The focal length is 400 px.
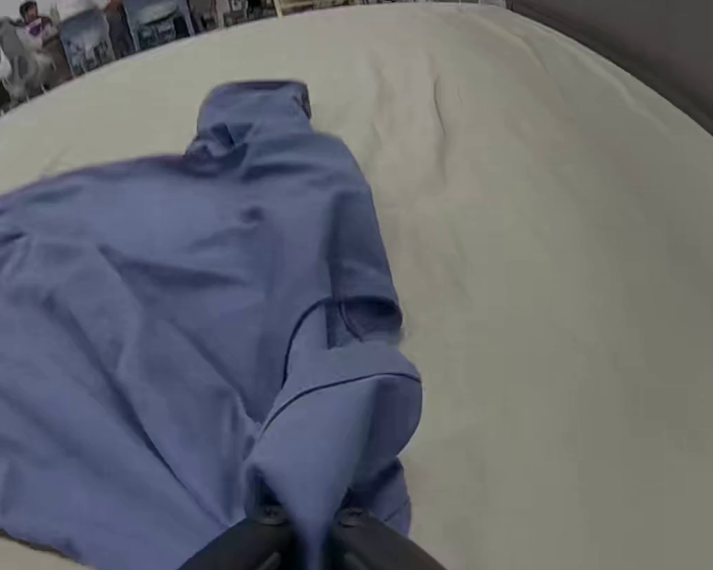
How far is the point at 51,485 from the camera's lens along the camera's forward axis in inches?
5.70

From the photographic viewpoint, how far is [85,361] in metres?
0.192

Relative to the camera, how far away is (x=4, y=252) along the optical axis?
281 millimetres

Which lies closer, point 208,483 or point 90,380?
point 208,483

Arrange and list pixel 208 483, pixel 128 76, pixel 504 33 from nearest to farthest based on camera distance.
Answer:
pixel 208 483, pixel 504 33, pixel 128 76

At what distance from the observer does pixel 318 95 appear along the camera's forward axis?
0.444 metres

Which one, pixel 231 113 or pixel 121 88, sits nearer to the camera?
pixel 231 113

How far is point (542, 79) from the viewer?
1.506ft

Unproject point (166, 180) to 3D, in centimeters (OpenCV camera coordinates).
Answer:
(-16.1, -9.4, 31.2)

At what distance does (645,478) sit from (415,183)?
9.55 inches

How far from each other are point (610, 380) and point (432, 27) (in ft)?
2.487

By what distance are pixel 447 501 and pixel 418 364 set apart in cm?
6.7

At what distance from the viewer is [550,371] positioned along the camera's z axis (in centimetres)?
18.0

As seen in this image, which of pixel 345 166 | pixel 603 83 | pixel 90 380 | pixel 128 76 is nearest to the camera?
pixel 90 380

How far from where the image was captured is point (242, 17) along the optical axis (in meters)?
3.313

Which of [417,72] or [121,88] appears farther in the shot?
[121,88]

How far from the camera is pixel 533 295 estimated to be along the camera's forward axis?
0.214 metres

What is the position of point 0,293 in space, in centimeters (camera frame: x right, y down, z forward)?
(-29.3, -0.2, 24.0)

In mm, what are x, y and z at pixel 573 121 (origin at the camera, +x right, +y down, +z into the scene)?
(234, -178, 369)

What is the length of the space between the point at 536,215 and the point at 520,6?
38.29 inches

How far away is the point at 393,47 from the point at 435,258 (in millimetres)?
505

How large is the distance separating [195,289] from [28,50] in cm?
401.5

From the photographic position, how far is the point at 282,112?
335 mm
